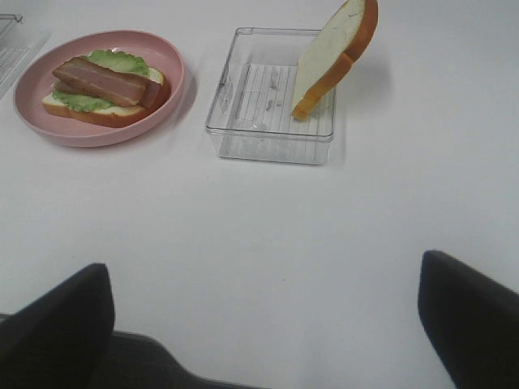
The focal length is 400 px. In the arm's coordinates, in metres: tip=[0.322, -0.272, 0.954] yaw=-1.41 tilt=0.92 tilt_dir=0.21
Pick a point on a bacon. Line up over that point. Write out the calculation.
Bacon: pixel (126, 89)
Where the gripper would land: (269, 375)
Offset right in the picture ≈ -0.160 m
Offset up in the picture ≈ 0.299 m
Picture right, in the arm's axes = (cos(yaw), sin(yaw)) = (cos(-1.41), sin(-1.41)) = (0.160, -0.987)
Picture up, in the arm's axes = (-sin(yaw), cos(yaw)) = (0.987, 0.160)
Move = offset right · picture right + offset up · picture up = -0.160 · (0.160, -0.987) + 0.299 · (0.987, 0.160) = (0.270, 0.206) m
Target = tip + move = (0.322, -0.272) + (0.270, 0.206) = (0.592, -0.066) m
Length of the move = √(0.270² + 0.206²) = 0.340 m
Lined up to begin with (within 0.02 m)? 0.340 ≥ 0.02, so no
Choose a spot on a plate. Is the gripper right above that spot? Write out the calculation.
Plate: pixel (66, 131)
Where the gripper would land: (269, 375)
Offset right in the picture ≈ -0.235 m
Offset up in the picture ≈ 0.264 m
Picture right, in the arm's axes = (cos(yaw), sin(yaw)) = (cos(-1.41), sin(-1.41)) = (0.160, -0.987)
Picture up, in the arm's axes = (-sin(yaw), cos(yaw)) = (0.987, 0.160)
Move = offset right · picture right + offset up · picture up = -0.235 · (0.160, -0.987) + 0.264 · (0.987, 0.160) = (0.223, 0.274) m
Target = tip + move = (0.322, -0.272) + (0.223, 0.274) = (0.545, 0.002) m
Length of the move = √(0.223² + 0.274²) = 0.353 m
Lined up (within 0.02 m)? 0.353 ≥ 0.02, so no
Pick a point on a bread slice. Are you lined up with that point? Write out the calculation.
Bread slice: pixel (343, 40)
Where the gripper would land: (269, 375)
Offset right in the picture ≈ 0.080 m
Offset up in the picture ≈ 0.301 m
Picture right, in the arm's axes = (cos(yaw), sin(yaw)) = (cos(-1.41), sin(-1.41)) = (0.160, -0.987)
Picture up, in the arm's axes = (-sin(yaw), cos(yaw)) = (0.987, 0.160)
Move = offset right · picture right + offset up · picture up = 0.080 · (0.160, -0.987) + 0.301 · (0.987, 0.160) = (0.310, -0.031) m
Target = tip + move = (0.322, -0.272) + (0.310, -0.031) = (0.632, -0.303) m
Length of the move = √(0.310² + (-0.031)²) = 0.312 m
Lined up (within 0.02 m)? 0.312 ≥ 0.02, so no
